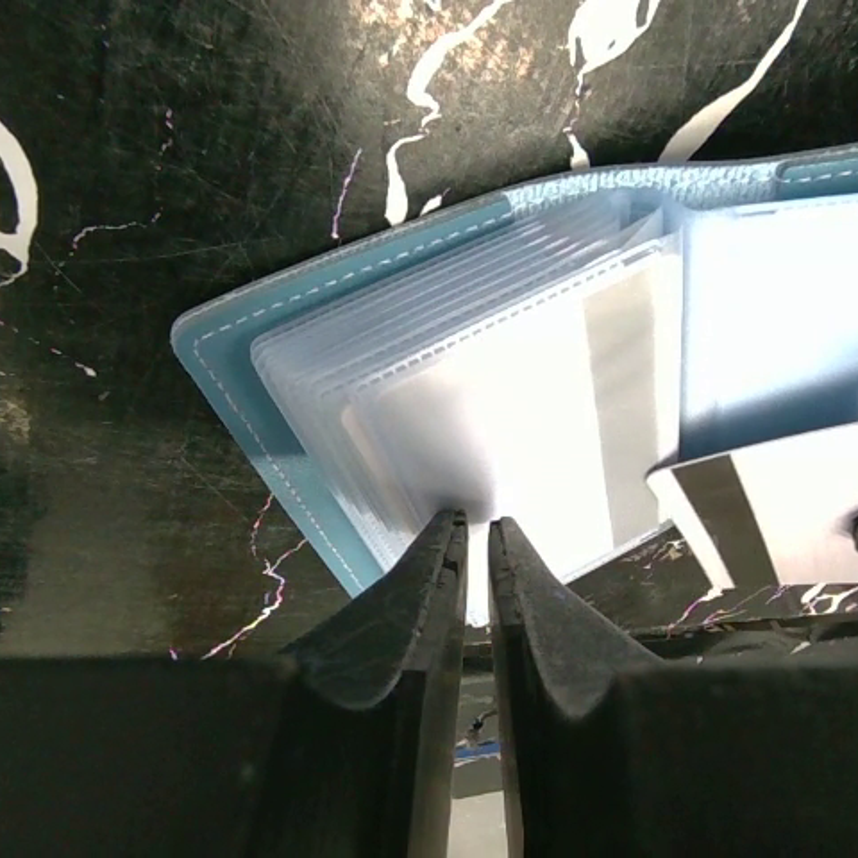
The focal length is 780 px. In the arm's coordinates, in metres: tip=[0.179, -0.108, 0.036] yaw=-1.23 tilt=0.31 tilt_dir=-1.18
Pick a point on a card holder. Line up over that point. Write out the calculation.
Card holder: pixel (814, 269)
Where the gripper would land: (468, 517)
Offset right in the image ≈ 0.061 m
Offset up in the image ≈ 0.045 m
Image right, in the arm's axes = (cos(yaw), sin(yaw)) = (cos(-1.23), sin(-1.23)) = (0.334, -0.942)
Image up, in the arm's axes = (-sin(yaw), cos(yaw)) = (0.942, 0.334)
Move = offset right · image right + offset up · image up = 0.061 · (0.334, -0.942) + 0.045 · (0.942, 0.334) = (0.063, -0.042) m
Target = tip + move = (0.179, -0.108) + (0.063, -0.042) = (0.242, -0.150) m
Distance to move = √(0.063² + (-0.042)²) = 0.076 m
Lined up to begin with (within 0.02 m)? 0.076 ≥ 0.02, so no
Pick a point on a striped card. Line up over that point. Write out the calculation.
Striped card: pixel (796, 501)
Where the gripper would land: (468, 517)
Offset right in the image ≈ 0.078 m
Offset up in the image ≈ -0.021 m (measured in the arm's xy plane; from this camera angle, the point appears above the landing spot)
Image right, in the arm's axes = (cos(yaw), sin(yaw)) = (cos(-1.23), sin(-1.23)) = (0.334, -0.942)
Image up, in the arm's axes = (-sin(yaw), cos(yaw)) = (0.942, 0.334)
Move = offset right · image right + offset up · image up = 0.078 · (0.334, -0.942) + (-0.021) · (0.942, 0.334) = (0.006, -0.080) m
Target = tip + move = (0.179, -0.108) + (0.006, -0.080) = (0.185, -0.188) m
Distance to move = √(0.006² + (-0.080)²) = 0.080 m
Lined up to begin with (within 0.02 m)? 0.080 ≥ 0.02, so no
